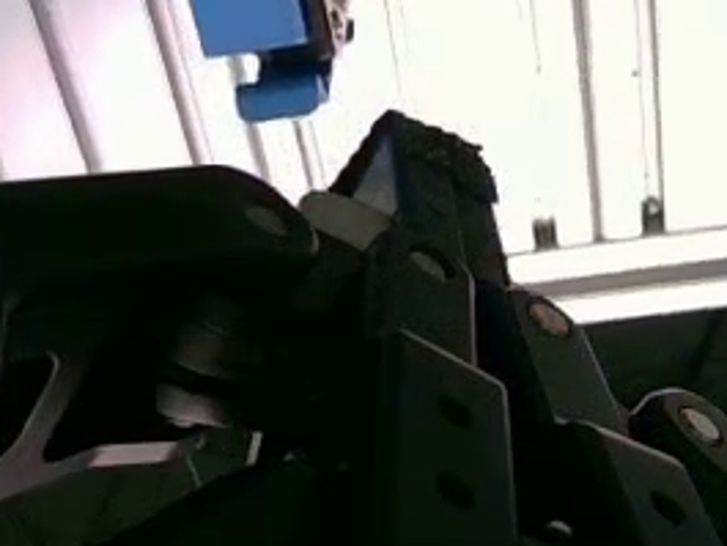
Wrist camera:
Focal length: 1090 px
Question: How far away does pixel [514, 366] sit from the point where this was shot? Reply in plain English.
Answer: Pixel [514, 366] sits about 11.8 cm away.

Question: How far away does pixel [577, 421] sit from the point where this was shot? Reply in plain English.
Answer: Pixel [577, 421] sits about 11.0 cm away.

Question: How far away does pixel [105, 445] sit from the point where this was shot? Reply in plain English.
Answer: Pixel [105, 445] sits about 10.0 cm away.

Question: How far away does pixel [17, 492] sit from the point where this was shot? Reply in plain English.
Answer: Pixel [17, 492] sits about 8.8 cm away.

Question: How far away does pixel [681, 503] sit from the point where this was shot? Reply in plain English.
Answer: Pixel [681, 503] sits about 9.7 cm away.

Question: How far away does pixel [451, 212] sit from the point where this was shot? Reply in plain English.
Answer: Pixel [451, 212] sits about 14.2 cm away.

